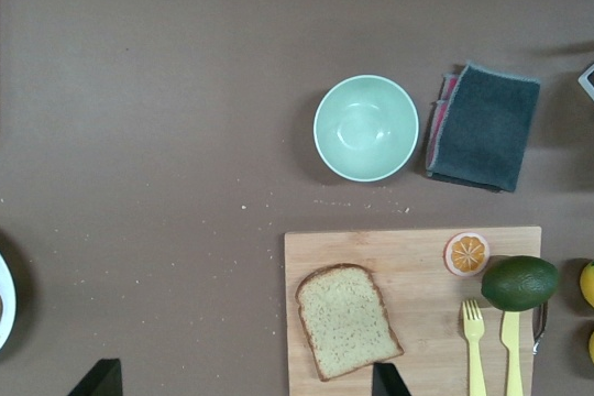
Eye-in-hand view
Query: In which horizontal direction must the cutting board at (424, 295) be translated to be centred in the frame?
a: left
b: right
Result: a
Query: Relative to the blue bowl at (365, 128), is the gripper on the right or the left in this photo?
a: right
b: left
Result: b
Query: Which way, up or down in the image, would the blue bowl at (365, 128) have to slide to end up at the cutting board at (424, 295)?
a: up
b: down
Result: b
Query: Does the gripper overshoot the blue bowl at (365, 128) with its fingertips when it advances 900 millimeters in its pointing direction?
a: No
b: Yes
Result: b
